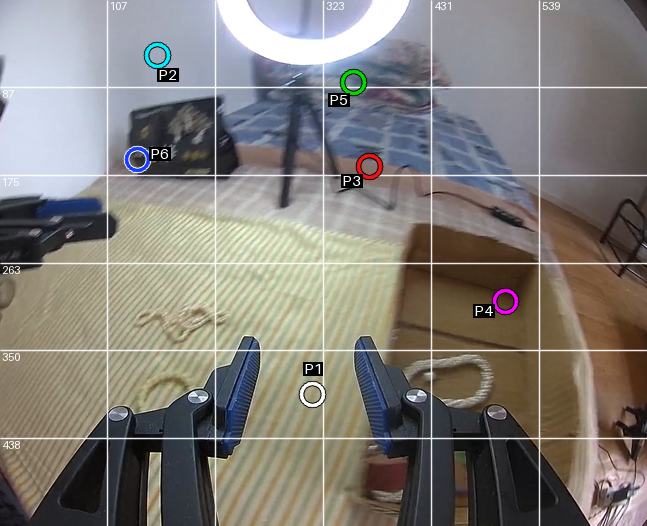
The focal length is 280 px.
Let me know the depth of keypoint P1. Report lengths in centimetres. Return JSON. {"estimate_cm": 21}
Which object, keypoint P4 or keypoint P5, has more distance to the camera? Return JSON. {"estimate": "keypoint P5"}
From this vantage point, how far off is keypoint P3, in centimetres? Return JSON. {"estimate_cm": 51}
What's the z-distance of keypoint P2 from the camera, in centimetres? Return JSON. {"estimate_cm": 49}
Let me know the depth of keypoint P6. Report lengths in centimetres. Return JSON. {"estimate_cm": 44}
